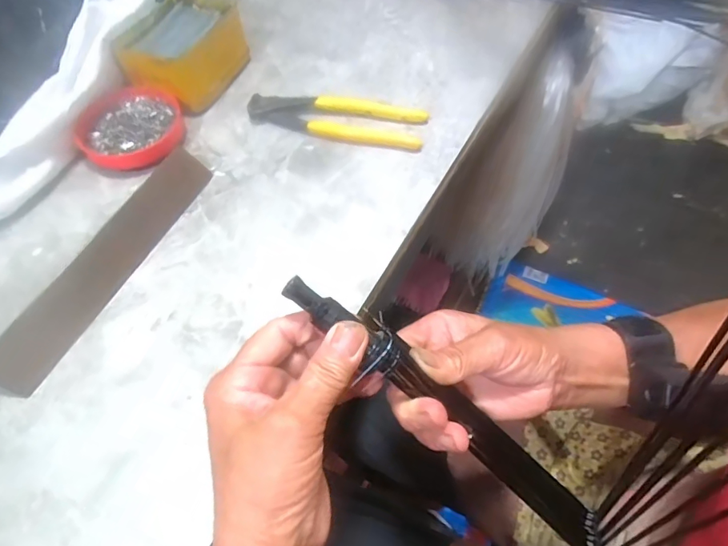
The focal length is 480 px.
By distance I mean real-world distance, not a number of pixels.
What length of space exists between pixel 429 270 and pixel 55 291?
94.7cm

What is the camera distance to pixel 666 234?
1.332 meters

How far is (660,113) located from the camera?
1.555 m

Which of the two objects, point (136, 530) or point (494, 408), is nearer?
point (136, 530)

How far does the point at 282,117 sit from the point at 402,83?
129 millimetres

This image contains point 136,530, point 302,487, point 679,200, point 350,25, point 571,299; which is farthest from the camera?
point 679,200

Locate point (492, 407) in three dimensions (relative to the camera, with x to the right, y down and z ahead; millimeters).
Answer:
(86, 90, 319)

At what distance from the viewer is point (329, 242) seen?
374 mm

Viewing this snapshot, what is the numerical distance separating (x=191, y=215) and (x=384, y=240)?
0.161m

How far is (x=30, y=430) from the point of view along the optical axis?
29.9cm

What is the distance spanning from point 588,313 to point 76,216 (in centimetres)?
114.2

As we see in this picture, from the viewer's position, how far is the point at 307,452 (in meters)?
0.221

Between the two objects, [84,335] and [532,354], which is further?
[84,335]

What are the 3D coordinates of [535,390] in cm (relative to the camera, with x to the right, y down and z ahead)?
(11.2, 7.7, 31.3)

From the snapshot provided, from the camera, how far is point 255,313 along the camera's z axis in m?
0.342

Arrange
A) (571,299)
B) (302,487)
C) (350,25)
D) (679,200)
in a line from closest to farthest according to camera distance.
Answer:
1. (302,487)
2. (350,25)
3. (571,299)
4. (679,200)

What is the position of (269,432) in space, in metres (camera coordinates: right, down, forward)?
(-0.044, 0.075, 0.223)

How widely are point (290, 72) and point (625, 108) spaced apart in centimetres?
142.5

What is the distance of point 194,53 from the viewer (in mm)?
438

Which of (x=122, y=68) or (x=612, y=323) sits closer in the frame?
(x=612, y=323)

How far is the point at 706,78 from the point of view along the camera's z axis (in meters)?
1.459

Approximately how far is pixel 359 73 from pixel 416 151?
0.130 metres

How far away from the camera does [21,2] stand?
419 millimetres
